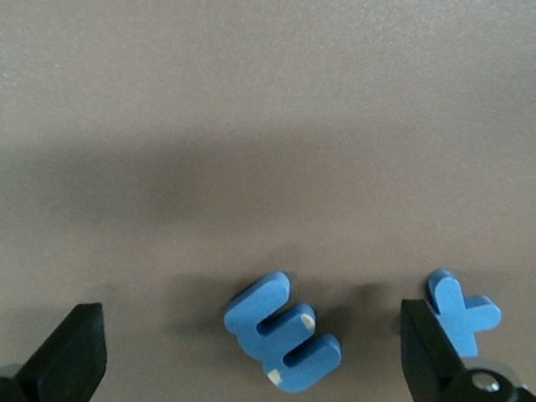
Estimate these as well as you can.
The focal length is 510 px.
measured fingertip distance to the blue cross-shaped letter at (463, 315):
68 millimetres
